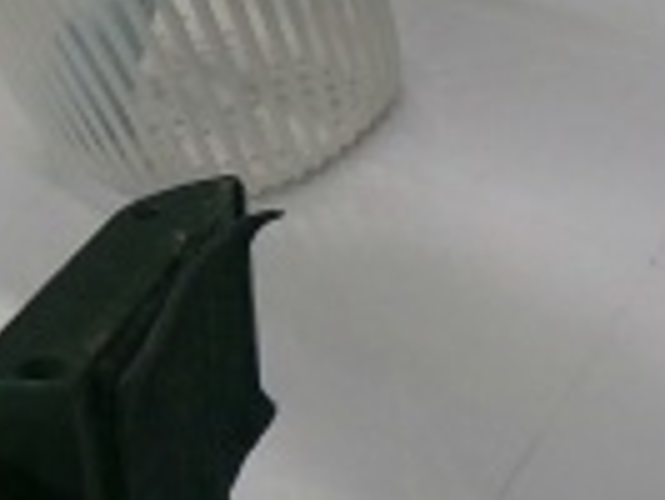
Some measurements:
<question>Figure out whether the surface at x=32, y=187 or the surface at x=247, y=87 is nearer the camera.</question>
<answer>the surface at x=247, y=87</answer>
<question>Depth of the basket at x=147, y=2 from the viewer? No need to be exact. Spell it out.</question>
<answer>ten inches</answer>
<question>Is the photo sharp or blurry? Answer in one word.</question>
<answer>Blurry</answer>
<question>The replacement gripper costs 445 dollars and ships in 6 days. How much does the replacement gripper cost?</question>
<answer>The replacement gripper costs 445 dollars.</answer>
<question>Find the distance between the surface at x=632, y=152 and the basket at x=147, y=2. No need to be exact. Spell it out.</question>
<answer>five inches</answer>
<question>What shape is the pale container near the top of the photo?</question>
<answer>Round, with curved sides</answer>
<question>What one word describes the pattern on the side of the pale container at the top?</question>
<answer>Ribbed</answer>
